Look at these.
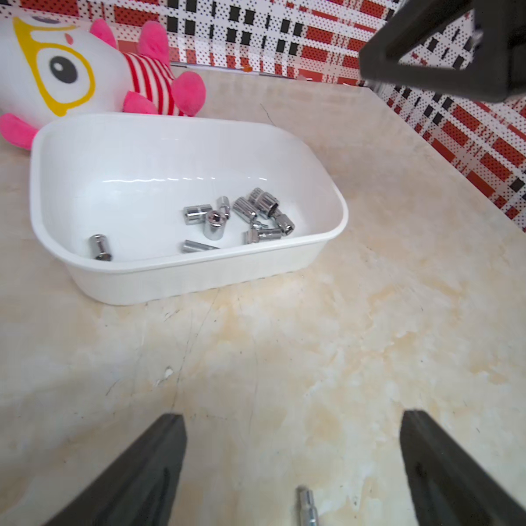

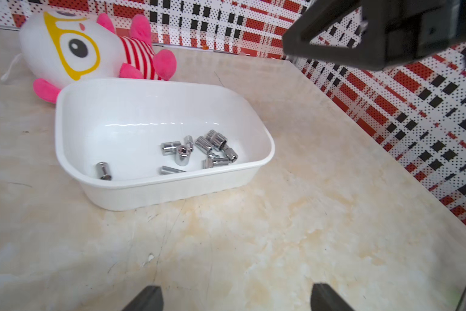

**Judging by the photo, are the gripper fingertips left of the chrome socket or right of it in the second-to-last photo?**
right

